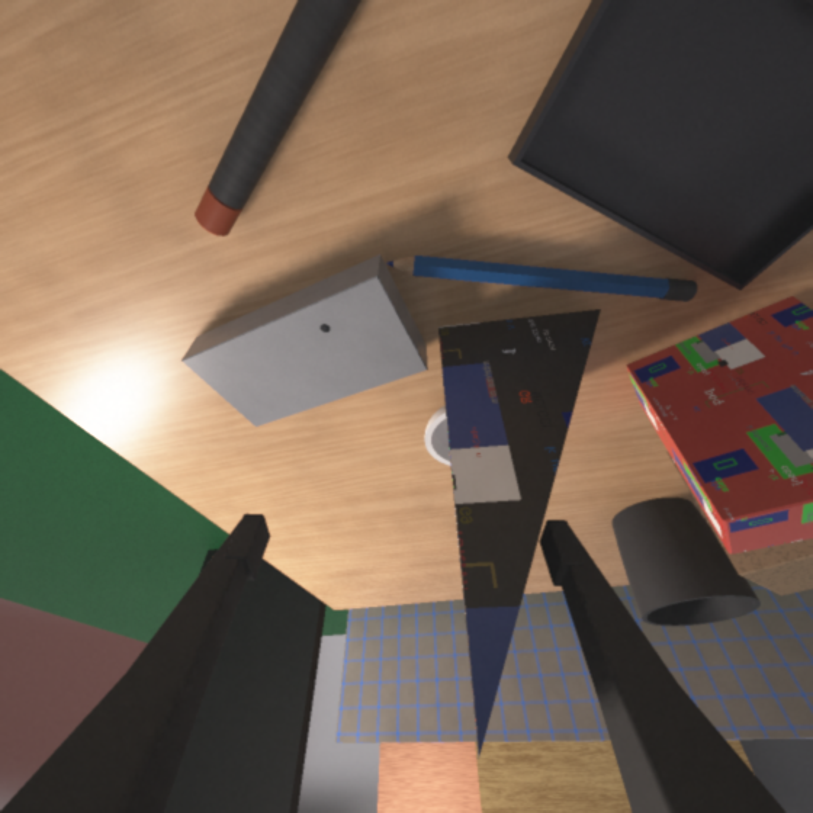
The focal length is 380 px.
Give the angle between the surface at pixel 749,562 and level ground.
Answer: Roughly 89 deg.
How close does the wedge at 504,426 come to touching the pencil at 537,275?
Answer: Roughly 11 mm.
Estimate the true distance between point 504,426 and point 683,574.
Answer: Roughly 233 mm.
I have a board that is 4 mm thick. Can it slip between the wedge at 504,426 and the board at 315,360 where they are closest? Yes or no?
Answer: Yes.
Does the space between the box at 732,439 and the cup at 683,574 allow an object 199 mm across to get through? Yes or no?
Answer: No.
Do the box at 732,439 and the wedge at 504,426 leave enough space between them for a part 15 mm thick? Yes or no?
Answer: Yes.
